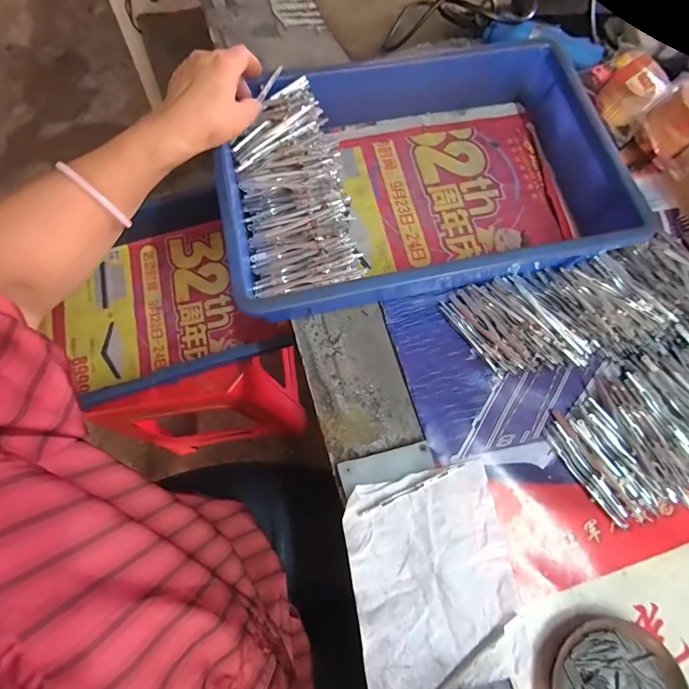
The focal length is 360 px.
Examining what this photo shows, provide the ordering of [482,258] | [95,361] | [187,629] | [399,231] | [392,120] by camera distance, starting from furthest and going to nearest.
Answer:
[95,361] > [392,120] > [399,231] > [482,258] > [187,629]

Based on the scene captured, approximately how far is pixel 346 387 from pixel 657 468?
0.317m

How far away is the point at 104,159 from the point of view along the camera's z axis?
0.978ft

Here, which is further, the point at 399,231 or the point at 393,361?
the point at 399,231

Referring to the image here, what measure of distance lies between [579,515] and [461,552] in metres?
0.130

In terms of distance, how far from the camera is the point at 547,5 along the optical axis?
0.512 metres

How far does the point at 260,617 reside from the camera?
0.336 meters

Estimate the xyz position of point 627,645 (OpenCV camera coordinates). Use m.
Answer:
(0.252, 0.269, 0.322)

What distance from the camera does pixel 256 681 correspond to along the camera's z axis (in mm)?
267

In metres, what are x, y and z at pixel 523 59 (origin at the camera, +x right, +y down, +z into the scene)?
(0.226, -0.359, 0.456)

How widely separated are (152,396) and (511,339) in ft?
1.690

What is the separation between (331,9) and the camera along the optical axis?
1.846 feet

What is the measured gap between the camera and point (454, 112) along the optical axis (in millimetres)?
502

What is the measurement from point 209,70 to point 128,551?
38.7 cm

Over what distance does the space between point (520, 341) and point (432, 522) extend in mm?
214

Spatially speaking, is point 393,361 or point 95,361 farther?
point 95,361

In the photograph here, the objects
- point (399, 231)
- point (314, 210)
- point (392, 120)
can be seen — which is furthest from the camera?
point (392, 120)

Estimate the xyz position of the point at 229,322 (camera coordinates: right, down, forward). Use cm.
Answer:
(-18.5, -3.5, 58.4)

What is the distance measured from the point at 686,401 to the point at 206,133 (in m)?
0.550

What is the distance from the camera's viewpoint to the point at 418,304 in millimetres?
419

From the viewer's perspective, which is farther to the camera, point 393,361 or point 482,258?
point 393,361

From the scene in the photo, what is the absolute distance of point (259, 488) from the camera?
0.468 m

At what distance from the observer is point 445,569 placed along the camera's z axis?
12.98 inches
